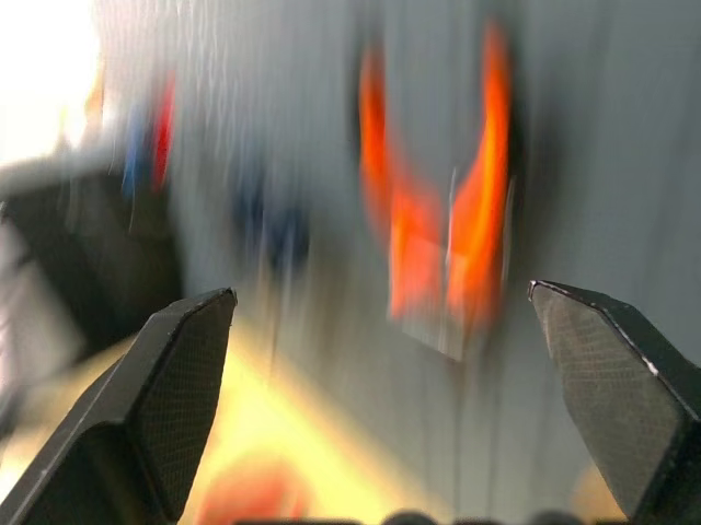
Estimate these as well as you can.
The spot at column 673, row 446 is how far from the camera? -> 6.1 cm
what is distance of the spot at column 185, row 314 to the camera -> 7.9 cm
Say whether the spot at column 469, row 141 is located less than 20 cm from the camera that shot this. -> yes
